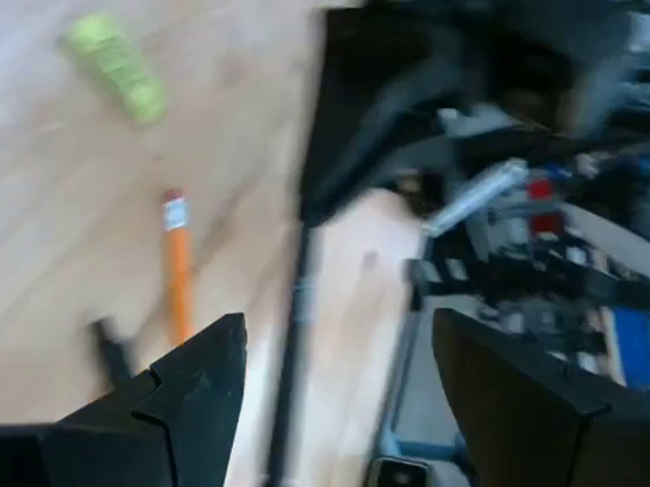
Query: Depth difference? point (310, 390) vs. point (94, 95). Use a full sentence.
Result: The distance from the camera to point (310, 390) exceeds that to point (94, 95) by 4.4 inches.
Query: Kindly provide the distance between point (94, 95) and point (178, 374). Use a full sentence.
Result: Point (94, 95) and point (178, 374) are 6.6 inches apart.
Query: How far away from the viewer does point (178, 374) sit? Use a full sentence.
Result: The distance between the lens and point (178, 374) is 2.8 inches.
